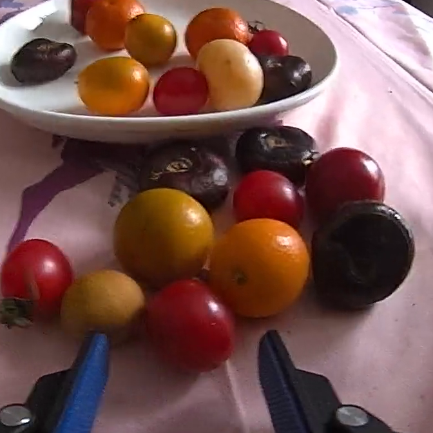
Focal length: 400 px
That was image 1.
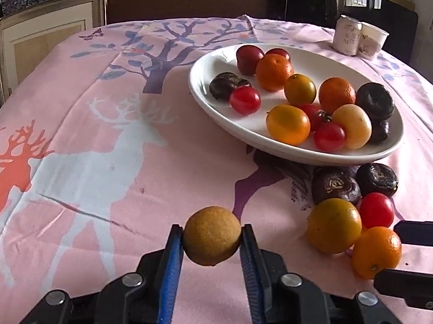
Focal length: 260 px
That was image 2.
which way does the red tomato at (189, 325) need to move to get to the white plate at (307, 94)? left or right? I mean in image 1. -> right
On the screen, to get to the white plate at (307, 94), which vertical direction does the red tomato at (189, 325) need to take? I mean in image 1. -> up
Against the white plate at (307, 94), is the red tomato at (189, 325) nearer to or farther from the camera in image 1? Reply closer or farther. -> closer
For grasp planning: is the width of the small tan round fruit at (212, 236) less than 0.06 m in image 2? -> yes
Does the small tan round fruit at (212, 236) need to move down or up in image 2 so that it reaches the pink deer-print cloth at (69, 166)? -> up
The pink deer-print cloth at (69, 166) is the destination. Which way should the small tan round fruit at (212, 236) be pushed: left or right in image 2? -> left
